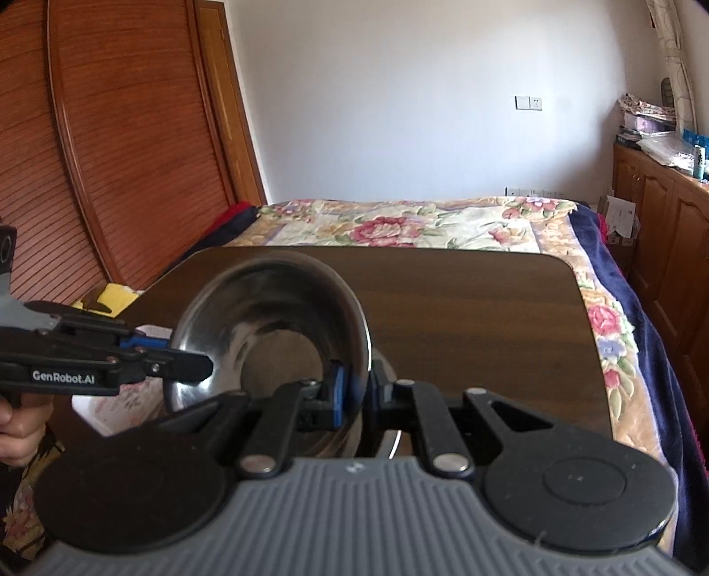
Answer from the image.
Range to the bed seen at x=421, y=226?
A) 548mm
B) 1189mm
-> B)
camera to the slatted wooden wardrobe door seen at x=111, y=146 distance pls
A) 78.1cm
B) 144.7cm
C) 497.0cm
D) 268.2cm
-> A)
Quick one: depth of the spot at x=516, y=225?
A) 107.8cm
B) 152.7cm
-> A)
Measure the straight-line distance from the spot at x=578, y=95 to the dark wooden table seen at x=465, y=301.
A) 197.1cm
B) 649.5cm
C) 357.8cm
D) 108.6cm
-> A)
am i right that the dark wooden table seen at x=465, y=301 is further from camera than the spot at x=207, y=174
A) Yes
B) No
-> B)
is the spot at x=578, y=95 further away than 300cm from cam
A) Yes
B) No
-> B)
